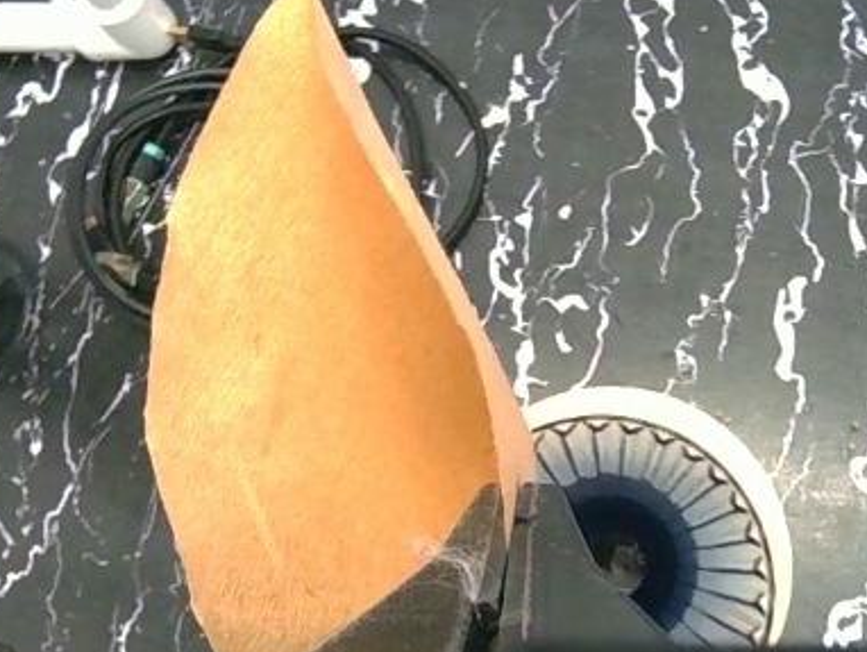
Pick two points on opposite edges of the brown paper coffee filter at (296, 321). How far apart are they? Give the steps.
Real span: about 4.5 cm
Opposite edges: (150, 393), (442, 250)
Span in the image = sqrt((442 - 150)^2 + (393 - 250)^2) = 325 px
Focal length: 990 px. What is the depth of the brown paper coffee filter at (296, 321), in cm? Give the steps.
Depth = focal length * real span / span in the image = 990 * 4.5 / 325 = 13.7 cm
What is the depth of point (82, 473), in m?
0.500
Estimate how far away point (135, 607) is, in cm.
48.6
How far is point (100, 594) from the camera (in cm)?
48.9
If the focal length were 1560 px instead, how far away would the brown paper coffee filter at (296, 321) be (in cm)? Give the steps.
Depth = focal length * real span / span in the image = 1560 * 4.5 / 325 = 21.6 cm
